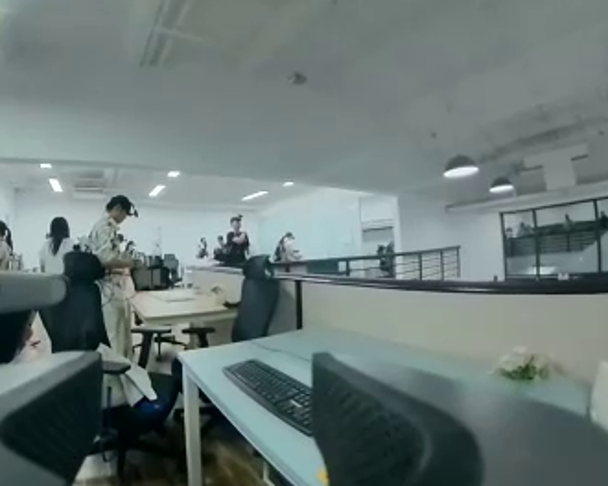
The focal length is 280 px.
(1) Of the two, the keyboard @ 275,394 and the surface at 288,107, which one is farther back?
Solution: Of the keyboard @ 275,394 and the surface at 288,107, the more distant from the viewpoint is the surface at 288,107.
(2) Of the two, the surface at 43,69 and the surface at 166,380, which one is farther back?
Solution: Of the surface at 43,69 and the surface at 166,380, the more distant from the viewpoint is the surface at 43,69.
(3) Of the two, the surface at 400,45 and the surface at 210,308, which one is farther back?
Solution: Of the surface at 400,45 and the surface at 210,308, the more distant from the viewpoint is the surface at 400,45.
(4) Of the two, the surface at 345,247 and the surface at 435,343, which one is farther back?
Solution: Of the surface at 345,247 and the surface at 435,343, the more distant from the viewpoint is the surface at 345,247.
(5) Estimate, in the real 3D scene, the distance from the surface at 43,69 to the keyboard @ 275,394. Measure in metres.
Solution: The real-world distance between the surface at 43,69 and the keyboard @ 275,394 is approximately 3.64 m.
